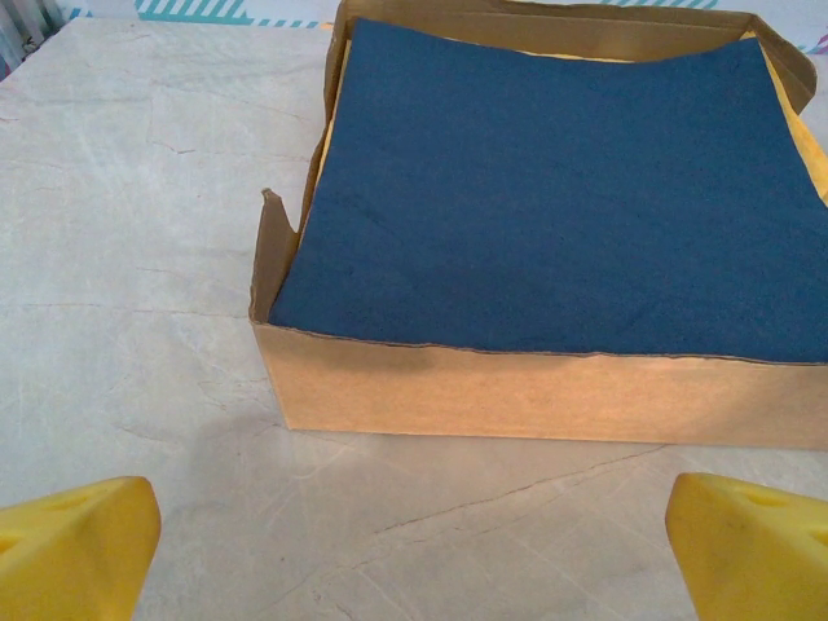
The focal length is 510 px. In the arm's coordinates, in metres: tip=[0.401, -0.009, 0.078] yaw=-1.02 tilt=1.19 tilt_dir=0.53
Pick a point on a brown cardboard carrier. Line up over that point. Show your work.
Brown cardboard carrier: pixel (338, 384)
Going straight down, the gripper lands at: (400, 588)
Error right in the image ~ -0.019 m
Error up in the image ~ 0.042 m
Image right, in the arm's axes = (cos(yaw), sin(yaw)) = (cos(-1.02), sin(-1.02)) = (0.523, -0.852)
Image up, in the arm's axes = (-sin(yaw), cos(yaw)) = (0.852, 0.523)
Move = error right * image right + error up * image up = -0.019 * (0.523, -0.852) + 0.042 * (0.852, 0.523) = (0.026, 0.038) m
Goal = tip + move = (0.401, -0.009) + (0.026, 0.038) = (0.427, 0.029) m
Distance to move = sqrt(0.026**2 + 0.038**2) = 0.046 m
Already lined up (within 0.02 m)? 0.046 >= 0.02, so no
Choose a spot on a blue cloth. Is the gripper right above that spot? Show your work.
Blue cloth: pixel (512, 201)
Going straight down, the gripper lands at: (400, 588)
Error right in the image ~ 0.041 m
Error up in the image ~ 0.125 m
Image right, in the arm's axes = (cos(yaw), sin(yaw)) = (cos(-1.02), sin(-1.02)) = (0.523, -0.852)
Image up, in the arm's axes = (-sin(yaw), cos(yaw)) = (0.852, 0.523)
Move = error right * image right + error up * image up = 0.041 * (0.523, -0.852) + 0.125 * (0.852, 0.523) = (0.128, 0.030) m
Goal = tip + move = (0.401, -0.009) + (0.128, 0.030) = (0.529, 0.021) m
Distance to move = sqrt(0.128**2 + 0.030**2) = 0.131 m
Lined up (within 0.02 m)? 0.131 >= 0.02, so no
